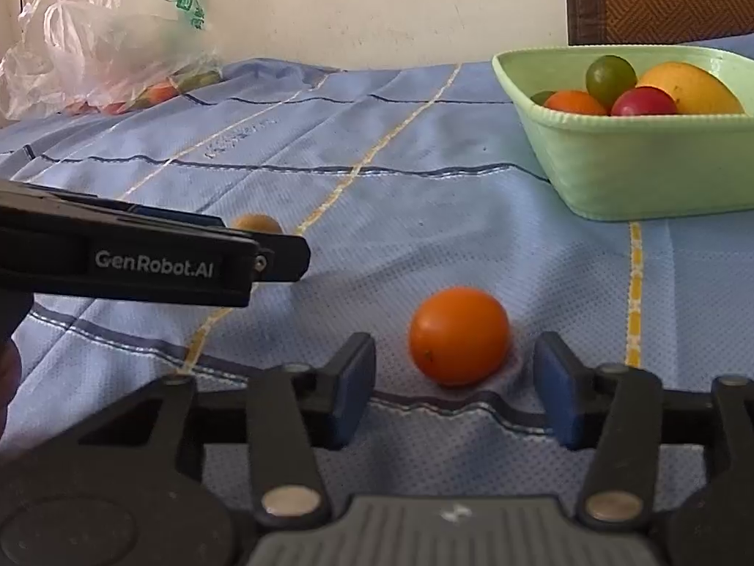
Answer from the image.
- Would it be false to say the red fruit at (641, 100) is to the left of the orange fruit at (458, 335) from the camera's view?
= yes
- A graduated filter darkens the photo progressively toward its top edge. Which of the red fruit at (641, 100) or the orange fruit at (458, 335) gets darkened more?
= the red fruit
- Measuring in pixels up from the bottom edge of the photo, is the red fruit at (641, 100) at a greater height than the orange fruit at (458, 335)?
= yes
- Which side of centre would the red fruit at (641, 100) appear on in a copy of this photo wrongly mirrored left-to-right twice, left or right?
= right
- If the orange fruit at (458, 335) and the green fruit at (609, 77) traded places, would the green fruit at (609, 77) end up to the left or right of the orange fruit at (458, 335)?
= left
